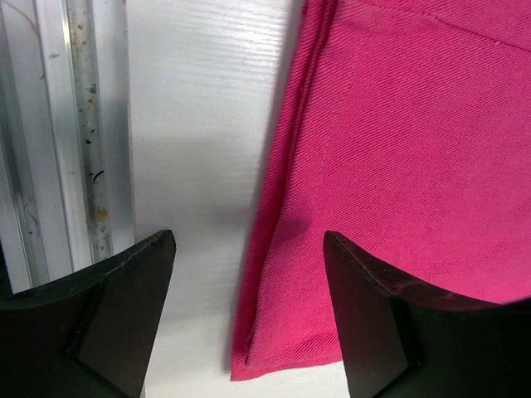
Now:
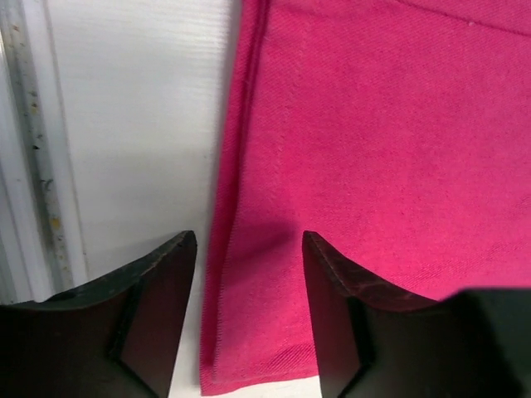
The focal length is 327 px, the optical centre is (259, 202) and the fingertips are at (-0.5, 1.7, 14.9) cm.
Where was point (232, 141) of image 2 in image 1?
[283, 143]
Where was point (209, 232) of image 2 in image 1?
[252, 227]
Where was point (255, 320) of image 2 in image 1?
[288, 310]
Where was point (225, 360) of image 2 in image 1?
[260, 346]
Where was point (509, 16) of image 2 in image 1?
[530, 37]
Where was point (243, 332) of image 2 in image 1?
[277, 320]
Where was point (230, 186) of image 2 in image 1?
[277, 185]
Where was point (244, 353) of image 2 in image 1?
[276, 340]
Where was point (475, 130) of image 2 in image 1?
[491, 139]
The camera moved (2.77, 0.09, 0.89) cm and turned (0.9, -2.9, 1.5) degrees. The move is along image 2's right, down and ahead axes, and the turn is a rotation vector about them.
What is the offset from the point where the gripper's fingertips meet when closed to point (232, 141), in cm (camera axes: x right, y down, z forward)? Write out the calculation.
In image 1: (283, 143)
Lens distortion: small
Without the rotation = (283, 143) rotated by (-0.9, 2.9, -1.5) degrees = (298, 147)
Shift in x = 298 - 232 = 66 px
Pixels from centre = 298 - 259 = 39 px
Depth = (focal length × move right - pixels from centre × move ahead) / shift = (327 × 2.77 - 39 × 0.89) / 66 = (905.79 - 34.71) / 66 = 871.08 / 66 = 13.2 cm
Right of the camera = (x - centre x) × depth / focal length = (232 - 259) × 13.2 / 327 = -1.1 cm
Down from the camera = (y - centre y) × depth / focal length = (141 - 202) × 13.2 / 327 = -2.5 cm
Offset = (right, down, depth) - fingertips = (-1.1, -2.5, 13.2) - (-0.5, 1.7, 14.9) = (-0.6, -4.2, -1.7) cm
If I closed now, would that point be between the fingertips? no
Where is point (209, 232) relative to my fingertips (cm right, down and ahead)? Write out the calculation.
In image 1: (252, 227)
Lens distortion: small
Without the rotation = (252, 227) rotated by (-0.9, 2.9, -1.5) degrees = (269, 232)
Shift in x = 269 - 209 = 60 px
Pixels from centre = 269 - 259 = 10 px
Depth = (focal length × move right - pixels from centre × move ahead) / shift = (327 × 2.77 - 10 × 0.89) / 60 = (905.79 - 8.9) / 60 = 896.89 / 60 = 14.9 cm
Right of the camera = (x - centre x) × depth / focal length = (209 - 259) × 14.9 / 327 = -2.3 cm
Down from the camera = (y - centre y) × depth / focal length = (232 - 202) × 14.9 / 327 = 1.4 cm
Offset = (right, down, depth) - fingertips = (-2.3, 1.4, 14.9) - (-0.5, 1.7, 14.9) = (-1.8, -0.3, 0.0) cm
If I closed now, would that point be between the fingertips? yes
